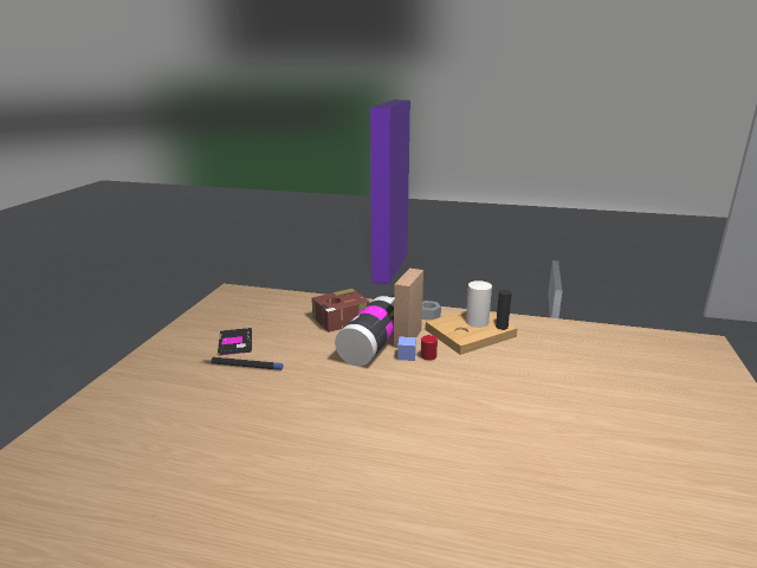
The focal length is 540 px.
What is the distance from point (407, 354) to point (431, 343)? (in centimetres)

4

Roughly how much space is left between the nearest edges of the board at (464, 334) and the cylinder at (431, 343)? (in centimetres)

3

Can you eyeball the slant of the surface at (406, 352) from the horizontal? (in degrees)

89

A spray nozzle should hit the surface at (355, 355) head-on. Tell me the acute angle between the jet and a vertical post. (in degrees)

90

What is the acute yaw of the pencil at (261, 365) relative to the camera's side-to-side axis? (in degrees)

10

